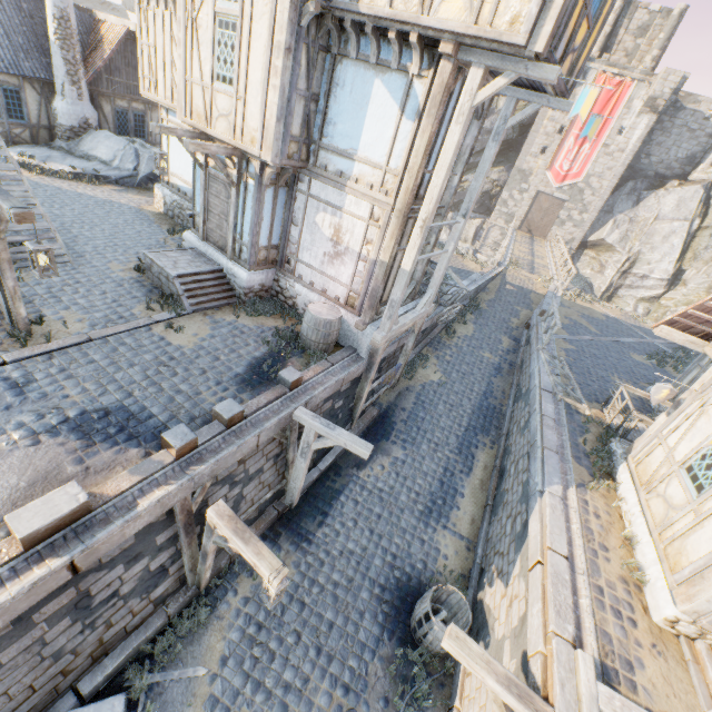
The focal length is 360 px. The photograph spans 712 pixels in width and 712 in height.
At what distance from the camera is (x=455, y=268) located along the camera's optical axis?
1981cm

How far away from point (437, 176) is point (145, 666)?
10636 mm

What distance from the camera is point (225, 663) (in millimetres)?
6566

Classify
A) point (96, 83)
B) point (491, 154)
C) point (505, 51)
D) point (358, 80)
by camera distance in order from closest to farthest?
point (505, 51) < point (358, 80) < point (491, 154) < point (96, 83)

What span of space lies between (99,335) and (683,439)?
41.3 ft

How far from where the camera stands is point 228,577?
7.69 metres

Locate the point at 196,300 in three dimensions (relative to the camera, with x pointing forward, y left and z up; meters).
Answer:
(9.66, 4.33, 1.49)

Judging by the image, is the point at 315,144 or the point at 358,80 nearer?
the point at 358,80

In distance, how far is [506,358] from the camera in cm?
1602

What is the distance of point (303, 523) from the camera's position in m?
9.11

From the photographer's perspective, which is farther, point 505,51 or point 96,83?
point 96,83

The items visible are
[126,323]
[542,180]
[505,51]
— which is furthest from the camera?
[542,180]

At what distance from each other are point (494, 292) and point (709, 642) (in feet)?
55.6

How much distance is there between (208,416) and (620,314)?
2385 cm

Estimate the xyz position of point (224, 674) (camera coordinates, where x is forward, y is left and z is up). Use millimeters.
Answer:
(6441, 2385, -5767)

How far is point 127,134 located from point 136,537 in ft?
72.1

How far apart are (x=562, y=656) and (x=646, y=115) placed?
41.4 metres

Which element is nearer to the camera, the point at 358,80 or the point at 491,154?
the point at 358,80

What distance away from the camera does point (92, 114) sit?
17.0m

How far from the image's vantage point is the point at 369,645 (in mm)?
7379

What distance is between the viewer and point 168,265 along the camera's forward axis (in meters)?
9.83

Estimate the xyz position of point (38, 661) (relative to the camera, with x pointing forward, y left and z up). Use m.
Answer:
(4.90, 4.37, -4.21)

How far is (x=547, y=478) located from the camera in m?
7.81
